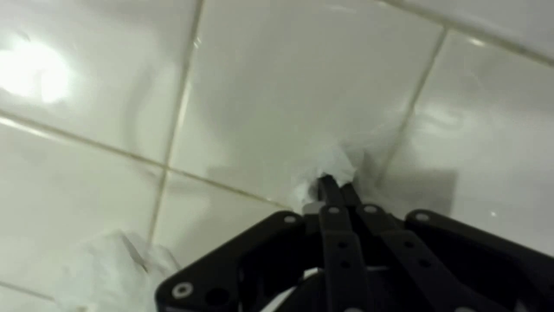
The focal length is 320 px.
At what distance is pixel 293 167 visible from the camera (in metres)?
0.169

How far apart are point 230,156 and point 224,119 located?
2.0 centimetres

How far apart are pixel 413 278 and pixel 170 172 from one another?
5.24 inches

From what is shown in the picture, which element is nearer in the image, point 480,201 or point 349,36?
point 349,36

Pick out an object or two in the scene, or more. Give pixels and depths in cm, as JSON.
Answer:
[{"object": "crumpled tissue", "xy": [335, 164], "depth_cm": 16.4}]

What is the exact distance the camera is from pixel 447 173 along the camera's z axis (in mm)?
166

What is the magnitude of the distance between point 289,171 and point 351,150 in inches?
1.35

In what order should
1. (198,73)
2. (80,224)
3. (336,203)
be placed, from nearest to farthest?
1. (336,203)
2. (198,73)
3. (80,224)

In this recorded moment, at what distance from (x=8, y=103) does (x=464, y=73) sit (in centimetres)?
23.1

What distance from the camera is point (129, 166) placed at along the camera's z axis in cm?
17.4

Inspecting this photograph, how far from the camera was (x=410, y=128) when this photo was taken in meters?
0.160

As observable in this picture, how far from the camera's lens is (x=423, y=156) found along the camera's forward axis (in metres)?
0.164

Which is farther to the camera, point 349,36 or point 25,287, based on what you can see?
point 25,287

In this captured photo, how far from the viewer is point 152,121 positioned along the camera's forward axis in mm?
165

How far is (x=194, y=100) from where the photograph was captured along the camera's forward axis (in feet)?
0.528

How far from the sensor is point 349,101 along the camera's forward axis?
0.157 metres

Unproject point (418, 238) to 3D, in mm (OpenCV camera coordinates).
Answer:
(44, 25, 101)

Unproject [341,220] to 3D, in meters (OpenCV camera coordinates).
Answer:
(0.023, 0.023, 0.119)
